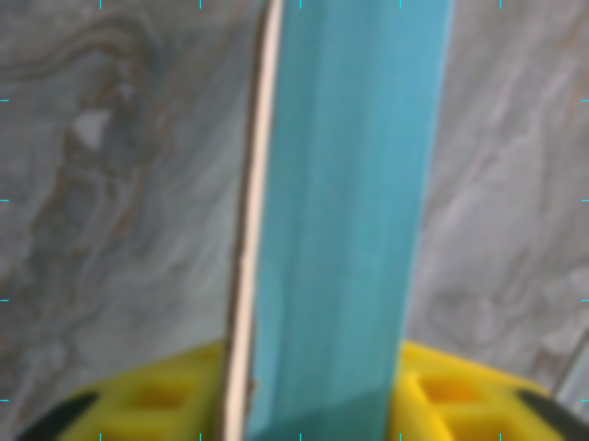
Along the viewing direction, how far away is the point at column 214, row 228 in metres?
approximately 0.194 m
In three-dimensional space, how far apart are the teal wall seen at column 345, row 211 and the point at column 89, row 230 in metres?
approximately 0.185 m
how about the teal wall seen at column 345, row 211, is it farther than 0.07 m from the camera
no
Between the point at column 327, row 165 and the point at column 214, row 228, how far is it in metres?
approximately 0.148 m
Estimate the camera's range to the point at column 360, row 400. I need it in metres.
approximately 0.061 m
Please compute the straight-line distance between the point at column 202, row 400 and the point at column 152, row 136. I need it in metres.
approximately 0.159 m
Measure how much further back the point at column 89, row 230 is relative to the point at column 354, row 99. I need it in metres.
approximately 0.142 m
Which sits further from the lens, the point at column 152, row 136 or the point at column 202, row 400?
the point at column 152, row 136
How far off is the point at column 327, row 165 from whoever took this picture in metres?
approximately 0.055 m
